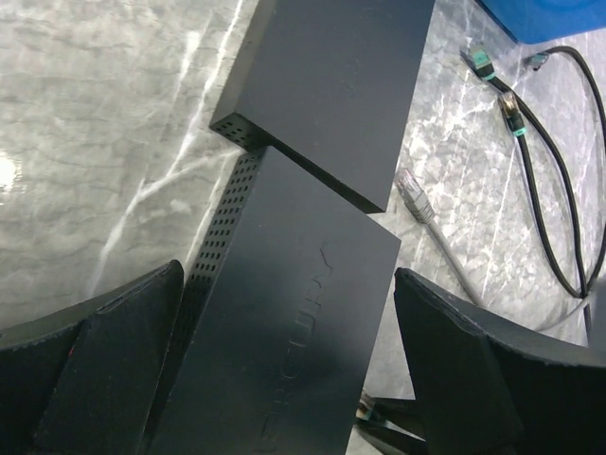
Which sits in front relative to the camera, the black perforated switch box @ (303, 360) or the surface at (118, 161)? surface at (118, 161)
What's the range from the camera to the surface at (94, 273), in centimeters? 13.5
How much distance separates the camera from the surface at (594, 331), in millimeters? 526
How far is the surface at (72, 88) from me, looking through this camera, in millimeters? 132
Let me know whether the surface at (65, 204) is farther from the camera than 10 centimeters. Yes.
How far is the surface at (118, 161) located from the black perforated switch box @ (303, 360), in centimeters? 11.2
